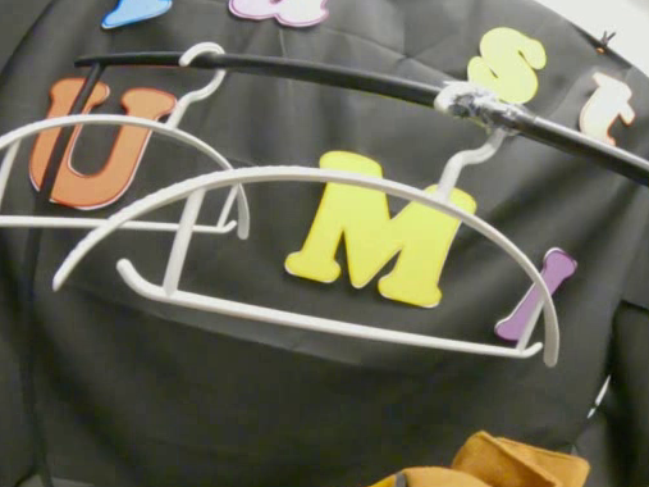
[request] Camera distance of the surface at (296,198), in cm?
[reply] It's about 76.1 cm away.
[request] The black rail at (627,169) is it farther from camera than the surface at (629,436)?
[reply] No
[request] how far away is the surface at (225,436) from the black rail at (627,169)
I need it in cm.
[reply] The distance is about 89.1 cm.
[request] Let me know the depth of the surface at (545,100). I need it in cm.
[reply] Roughly 79.5 cm.
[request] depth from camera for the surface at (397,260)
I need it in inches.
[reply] Its depth is about 30.9 in.
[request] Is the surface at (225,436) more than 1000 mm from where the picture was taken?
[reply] No
